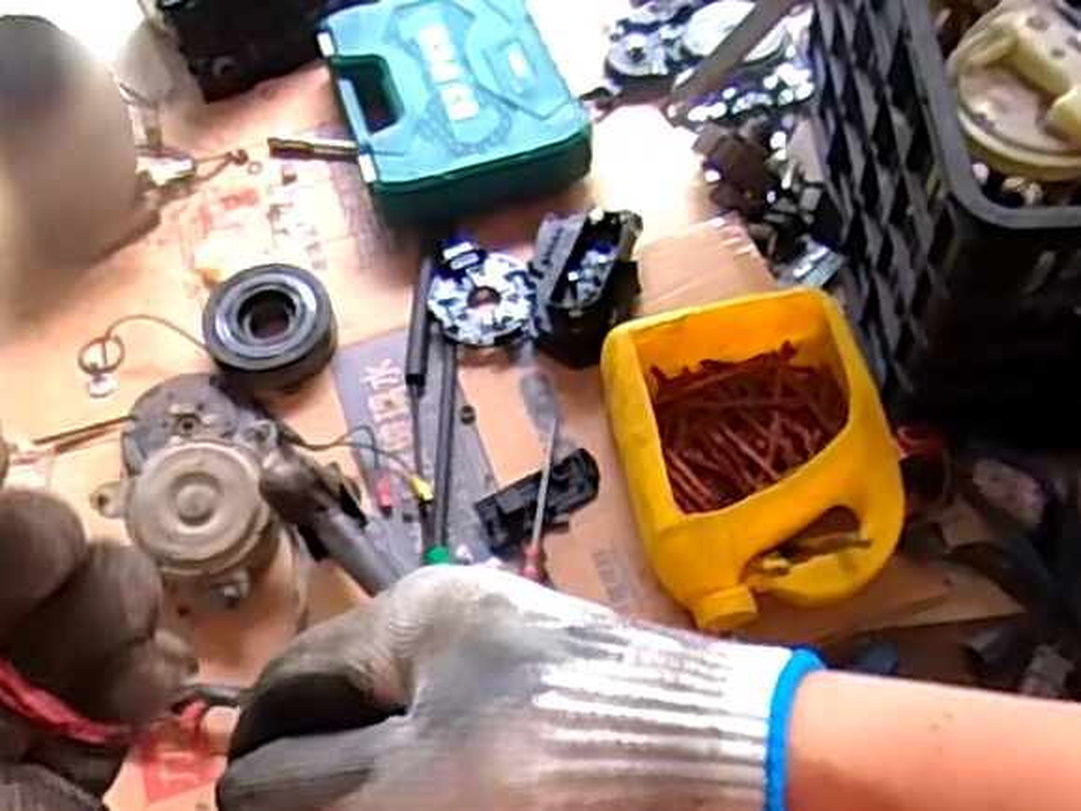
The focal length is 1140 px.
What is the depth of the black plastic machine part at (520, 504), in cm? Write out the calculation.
Endpoints: (484, 533), (599, 471)
True span ≈ 9.4 cm
Span in the image = √((599 - 484)² + (533 - 471)²) = 131 px
Distance = focal length × true span / span in the image = 1140 × 9.4 / 131 = 81.8 cm
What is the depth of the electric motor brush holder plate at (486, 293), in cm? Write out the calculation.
Endpoints: (467, 239), (467, 347)
True span ≈ 8.8 cm
Span in the image = 347 - 239 = 108 px
Distance = focal length × true span / span in the image = 1140 × 8.8 / 108 = 92.9 cm
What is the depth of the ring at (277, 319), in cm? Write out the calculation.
Endpoints: (201, 327), (336, 327)
True span ≈ 11.0 cm
Span in the image = 336 - 201 = 135 px
Distance = focal length × true span / span in the image = 1140 × 11.0 / 135 = 92.9 cm
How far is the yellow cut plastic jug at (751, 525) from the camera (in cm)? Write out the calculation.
Endpoints: (724, 300), (804, 606)
True span ≈ 21.9 cm
Span in the image = √((804 - 724)² + (606 - 300)²) = 316 px
Distance = focal length × true span / span in the image = 1140 × 21.9 / 316 = 79.0 cm
